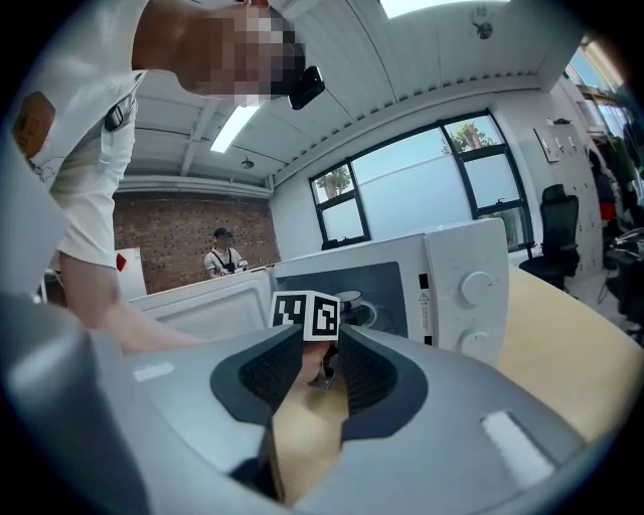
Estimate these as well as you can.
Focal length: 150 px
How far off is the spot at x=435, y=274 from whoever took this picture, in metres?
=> 0.166 metres.
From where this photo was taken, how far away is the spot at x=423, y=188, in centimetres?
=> 198.5 centimetres.
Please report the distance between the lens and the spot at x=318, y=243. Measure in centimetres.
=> 301.3 centimetres.
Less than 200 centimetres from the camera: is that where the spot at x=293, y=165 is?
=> No.
